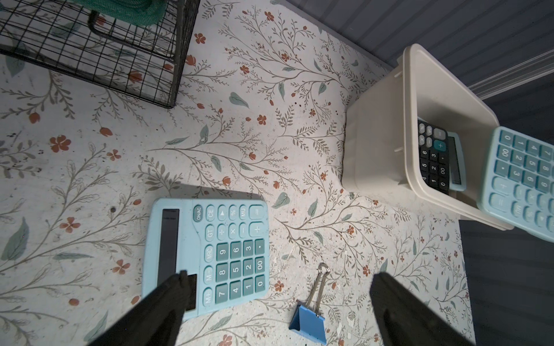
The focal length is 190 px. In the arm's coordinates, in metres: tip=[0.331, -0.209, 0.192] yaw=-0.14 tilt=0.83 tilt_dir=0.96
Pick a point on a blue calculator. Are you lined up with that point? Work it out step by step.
Blue calculator: at (206, 237)
Going straight down, the gripper lands at: (217, 249)
Error right in the image ~ -0.013 m
Error up in the image ~ 0.013 m
Image right, in the arm's axes = (cos(yaw), sin(yaw)) = (cos(-0.14), sin(-0.14)) = (0.990, -0.140)
Image up, in the arm's axes = (-sin(yaw), cos(yaw)) = (0.140, 0.990)
Move = error right * image right + error up * image up = -0.013 * (0.990, -0.140) + 0.013 * (0.140, 0.990) = (-0.011, 0.015) m
Goal = tip + move = (0.331, -0.209) + (-0.011, 0.015) = (0.320, -0.194) m
Distance to move = sqrt((-0.011)**2 + 0.015**2) = 0.019 m
Lined up (within 0.02 m)? 0.019 < 0.02, so yes
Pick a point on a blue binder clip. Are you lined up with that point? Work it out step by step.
Blue binder clip: at (306, 323)
Going straight down, the gripper lands at: (217, 249)
Error right in the image ~ 0.129 m
Error up in the image ~ -0.097 m
Image right, in the arm's axes = (cos(yaw), sin(yaw)) = (cos(-0.14), sin(-0.14)) = (0.990, -0.140)
Image up, in the arm's axes = (-sin(yaw), cos(yaw)) = (0.140, 0.990)
Move = error right * image right + error up * image up = 0.129 * (0.990, -0.140) + (-0.097) * (0.140, 0.990) = (0.114, -0.114) m
Goal = tip + move = (0.331, -0.209) + (0.114, -0.114) = (0.445, -0.323) m
Distance to move = sqrt(0.114**2 + (-0.114)**2) = 0.161 m
Lined up (within 0.02 m)? 0.161 >= 0.02, so no
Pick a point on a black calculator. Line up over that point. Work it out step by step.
Black calculator: at (433, 156)
Going straight down, the gripper lands at: (217, 249)
Error right in the image ~ 0.323 m
Error up in the image ~ 0.129 m
Image right, in the arm's axes = (cos(yaw), sin(yaw)) = (cos(-0.14), sin(-0.14)) = (0.990, -0.140)
Image up, in the arm's axes = (-sin(yaw), cos(yaw)) = (0.140, 0.990)
Move = error right * image right + error up * image up = 0.323 * (0.990, -0.140) + 0.129 * (0.140, 0.990) = (0.338, 0.082) m
Goal = tip + move = (0.331, -0.209) + (0.338, 0.082) = (0.669, -0.127) m
Distance to move = sqrt(0.338**2 + 0.082**2) = 0.348 m
Already lined up (within 0.02 m)? 0.348 >= 0.02, so no
